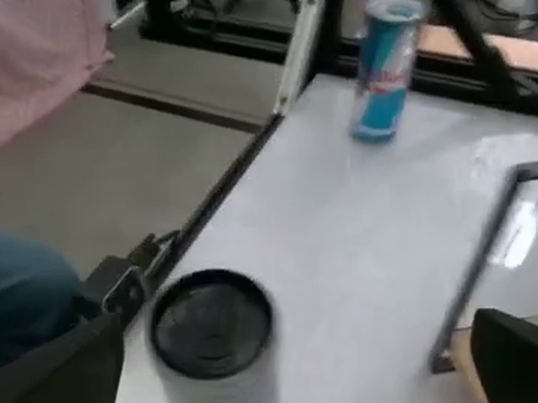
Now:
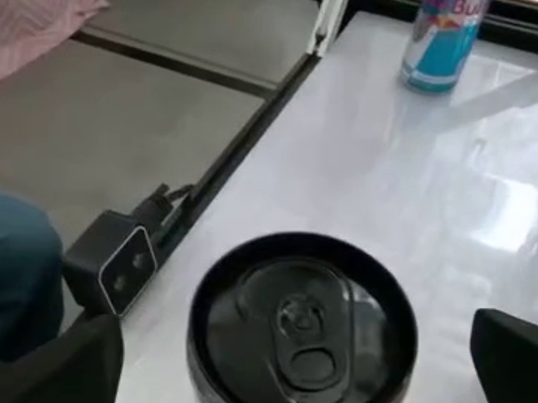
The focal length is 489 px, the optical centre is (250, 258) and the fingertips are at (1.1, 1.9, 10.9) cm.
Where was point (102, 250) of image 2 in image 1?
[106, 285]
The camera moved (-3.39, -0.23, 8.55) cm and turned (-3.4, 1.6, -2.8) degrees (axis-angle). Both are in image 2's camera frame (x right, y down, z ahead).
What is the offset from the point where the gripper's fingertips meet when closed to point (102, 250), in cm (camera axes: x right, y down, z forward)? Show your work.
In image 1: (106, 285)
Lens distortion: small, but the shift is too small to rely on once the turn is undone
Estimated depth ~ 25.2 cm
Right of the camera = (x - centre x) * depth / focal length = (102 - 250) * 25.2 / 489 = -7.6 cm
Down from the camera = (y - centre y) * depth / focal length = (250 - 258) * 25.2 / 489 = -0.4 cm
From the fingertips = (right, down, depth) - fingertips = (-7.6, -0.4, 25.2) - (1.1, 1.9, 10.9) = (-8.7, -2.3, 14.3) cm
Would the fingertips close on that exact spot? no
